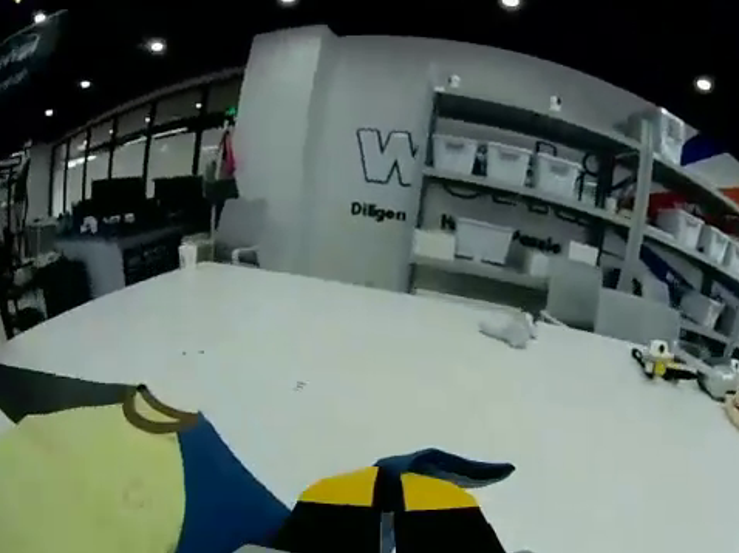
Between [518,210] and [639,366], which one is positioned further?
[518,210]

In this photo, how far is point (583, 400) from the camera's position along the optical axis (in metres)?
0.492

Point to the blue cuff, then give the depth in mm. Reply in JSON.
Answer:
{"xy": [455, 468], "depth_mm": 125}

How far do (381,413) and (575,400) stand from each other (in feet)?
1.232

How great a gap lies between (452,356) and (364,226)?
85.72 inches

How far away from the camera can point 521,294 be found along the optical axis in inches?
93.40

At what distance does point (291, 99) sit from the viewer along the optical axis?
2.381 metres

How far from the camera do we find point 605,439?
375 mm

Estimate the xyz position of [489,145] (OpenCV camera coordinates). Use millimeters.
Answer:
(735, -845, 1857)

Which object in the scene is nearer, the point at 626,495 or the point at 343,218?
the point at 626,495

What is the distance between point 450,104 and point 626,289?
68.74 inches

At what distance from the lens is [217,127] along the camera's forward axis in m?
3.358

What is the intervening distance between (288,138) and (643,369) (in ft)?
8.778

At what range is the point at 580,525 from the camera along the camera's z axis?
0.225m

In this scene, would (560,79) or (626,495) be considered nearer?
(626,495)

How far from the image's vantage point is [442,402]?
468 millimetres

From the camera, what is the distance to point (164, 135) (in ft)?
11.546

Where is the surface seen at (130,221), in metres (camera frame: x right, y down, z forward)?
(-2.104, -0.566, 2.315)
